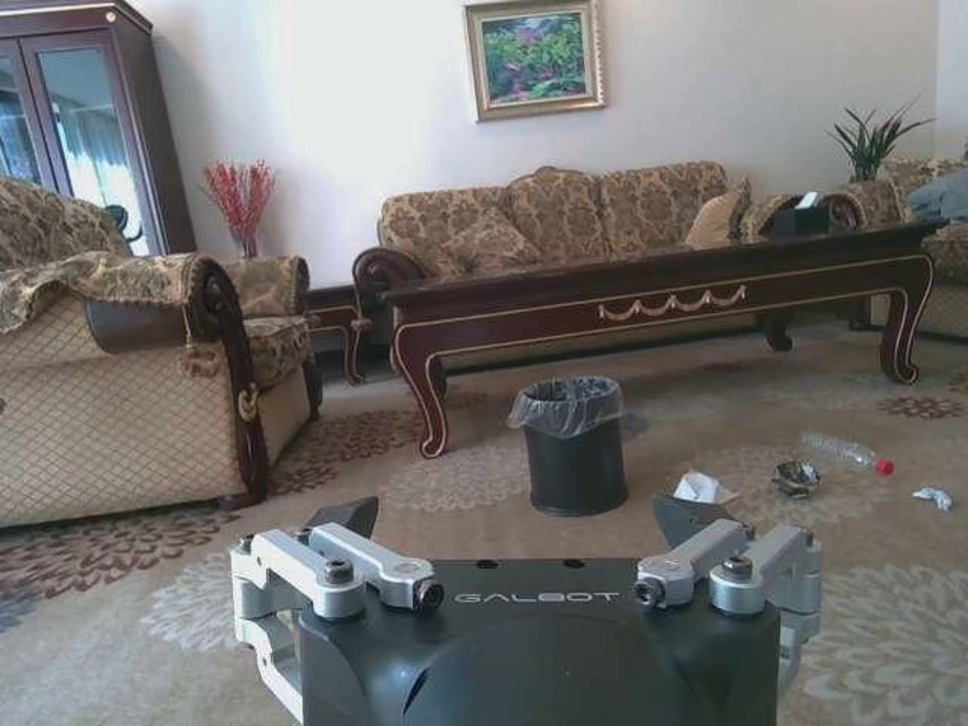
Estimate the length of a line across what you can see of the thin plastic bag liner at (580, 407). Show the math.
Actual size ≈ 23.9 cm
Edge pixels: (510, 414), (622, 403)
Size in the image = √((622 - 510)² + (414 - 403)²) = 113 px
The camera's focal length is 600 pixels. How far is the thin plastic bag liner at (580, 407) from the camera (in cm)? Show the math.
Depth = focal length · actual size / size in the image = 600 · 23.9 / 113 = 126.9 cm
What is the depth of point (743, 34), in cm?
363.2
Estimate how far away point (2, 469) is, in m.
1.46
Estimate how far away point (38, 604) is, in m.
1.20
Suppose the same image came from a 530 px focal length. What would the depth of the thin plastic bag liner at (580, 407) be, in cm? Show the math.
Depth = focal length · actual size / size in the image = 530 · 23.9 / 113 = 112.1 cm
